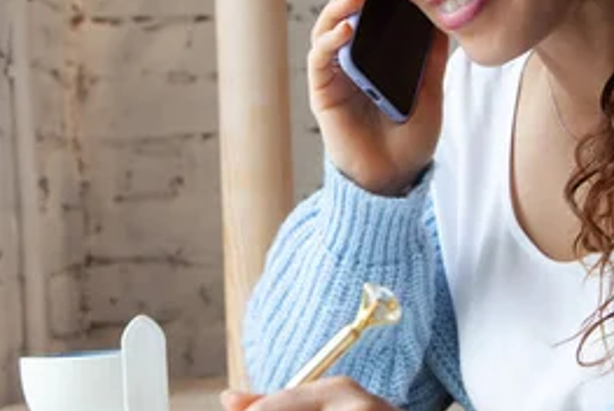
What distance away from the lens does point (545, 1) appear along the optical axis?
0.95m

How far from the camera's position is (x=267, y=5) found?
1290 millimetres

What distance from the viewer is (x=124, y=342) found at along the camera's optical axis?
823 millimetres

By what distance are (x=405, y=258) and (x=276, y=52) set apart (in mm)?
319

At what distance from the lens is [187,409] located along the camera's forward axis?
1355mm

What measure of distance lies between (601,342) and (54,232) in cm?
92

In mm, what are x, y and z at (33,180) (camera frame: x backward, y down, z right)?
(-1583, -28, -309)

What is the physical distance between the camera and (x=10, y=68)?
1565mm

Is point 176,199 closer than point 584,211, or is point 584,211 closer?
point 584,211

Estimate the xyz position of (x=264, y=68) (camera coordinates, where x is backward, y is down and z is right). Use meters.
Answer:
(-1.28, -0.13, -0.04)

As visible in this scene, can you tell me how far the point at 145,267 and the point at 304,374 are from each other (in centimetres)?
112

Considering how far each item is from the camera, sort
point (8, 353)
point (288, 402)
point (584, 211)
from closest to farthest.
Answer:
1. point (288, 402)
2. point (584, 211)
3. point (8, 353)

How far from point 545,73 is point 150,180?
80 centimetres

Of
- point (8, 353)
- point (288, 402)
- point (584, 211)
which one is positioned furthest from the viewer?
point (8, 353)

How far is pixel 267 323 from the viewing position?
111 centimetres

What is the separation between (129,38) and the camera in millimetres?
1806

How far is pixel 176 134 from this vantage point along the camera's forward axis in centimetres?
181

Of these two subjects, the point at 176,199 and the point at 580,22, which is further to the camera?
the point at 176,199

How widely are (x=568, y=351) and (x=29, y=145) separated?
2.62ft

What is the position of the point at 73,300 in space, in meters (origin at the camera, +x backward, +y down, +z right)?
(-1.78, 0.12, -0.30)

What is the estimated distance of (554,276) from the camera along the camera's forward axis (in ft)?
3.28

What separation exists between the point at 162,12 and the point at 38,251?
0.38 metres

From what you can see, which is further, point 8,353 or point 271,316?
point 8,353
